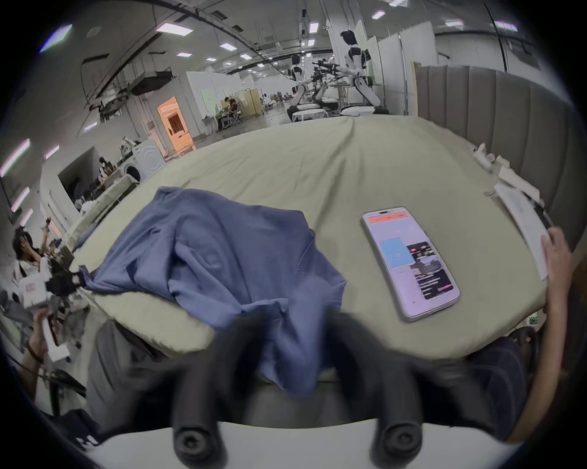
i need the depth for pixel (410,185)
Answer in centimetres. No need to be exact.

26 centimetres

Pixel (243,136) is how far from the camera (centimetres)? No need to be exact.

88 centimetres

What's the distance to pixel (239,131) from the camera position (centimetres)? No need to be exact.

462 centimetres

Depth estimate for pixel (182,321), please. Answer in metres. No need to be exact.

0.15 metres

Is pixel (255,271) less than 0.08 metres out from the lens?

no

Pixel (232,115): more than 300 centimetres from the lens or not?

yes

